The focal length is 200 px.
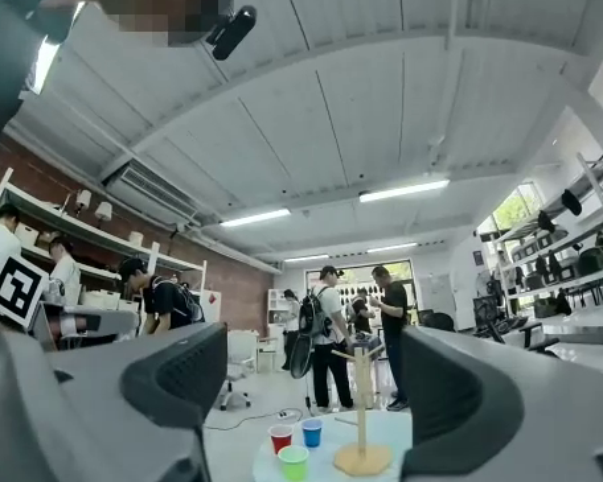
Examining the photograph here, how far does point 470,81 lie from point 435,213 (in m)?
3.05

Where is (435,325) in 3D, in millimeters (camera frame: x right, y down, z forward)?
(927, 604, 1193)

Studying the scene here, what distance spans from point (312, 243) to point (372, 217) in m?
1.73

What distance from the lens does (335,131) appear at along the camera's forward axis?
201.8 cm

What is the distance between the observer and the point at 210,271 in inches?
182.72

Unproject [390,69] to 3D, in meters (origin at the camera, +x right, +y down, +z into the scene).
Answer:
(0.755, -1.465, 1.287)

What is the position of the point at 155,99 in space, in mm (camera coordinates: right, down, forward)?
(-1503, -1406, 1514)

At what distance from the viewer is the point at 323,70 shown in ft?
4.49

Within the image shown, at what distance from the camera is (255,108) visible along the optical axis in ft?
5.76

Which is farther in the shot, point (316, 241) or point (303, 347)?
point (316, 241)

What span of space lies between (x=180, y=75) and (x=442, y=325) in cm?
298.5

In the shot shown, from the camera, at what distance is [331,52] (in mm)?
1094

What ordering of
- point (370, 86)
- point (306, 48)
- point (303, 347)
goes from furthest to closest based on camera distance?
point (303, 347) > point (370, 86) > point (306, 48)

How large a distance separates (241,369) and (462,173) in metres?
4.12

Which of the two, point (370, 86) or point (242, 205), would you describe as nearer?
point (370, 86)

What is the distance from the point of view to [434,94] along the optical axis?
1.43m

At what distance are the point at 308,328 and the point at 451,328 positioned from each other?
1.41 meters

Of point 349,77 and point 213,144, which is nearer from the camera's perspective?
point 349,77

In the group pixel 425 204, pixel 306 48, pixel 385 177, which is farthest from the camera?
pixel 425 204

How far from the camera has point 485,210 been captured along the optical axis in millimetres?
3487

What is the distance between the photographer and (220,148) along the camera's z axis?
2269mm

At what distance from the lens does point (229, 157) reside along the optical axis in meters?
2.43

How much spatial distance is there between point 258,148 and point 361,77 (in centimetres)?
140.9
